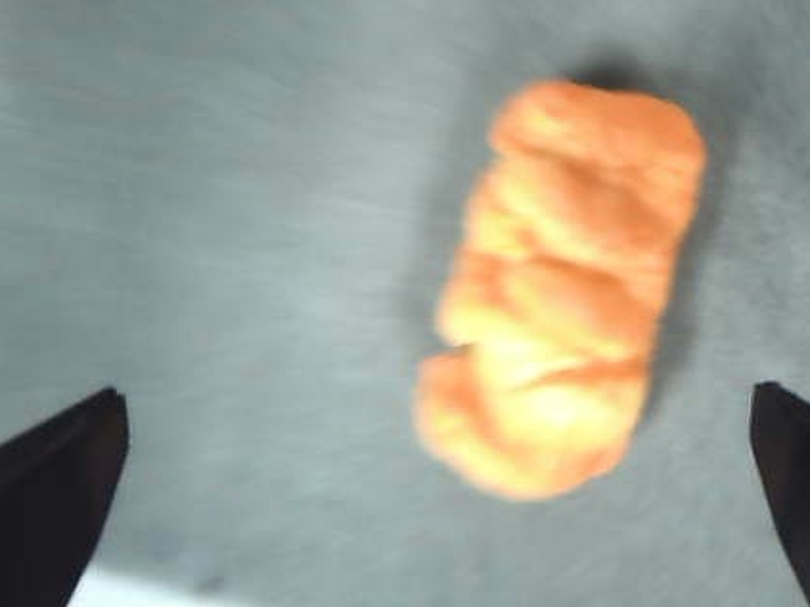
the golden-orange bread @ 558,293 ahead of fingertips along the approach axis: 8.8 centimetres
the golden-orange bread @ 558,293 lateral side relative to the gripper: right
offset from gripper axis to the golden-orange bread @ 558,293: right 2.9 centimetres, then down 2.6 centimetres
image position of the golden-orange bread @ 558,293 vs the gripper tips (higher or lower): higher
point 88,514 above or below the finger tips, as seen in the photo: below
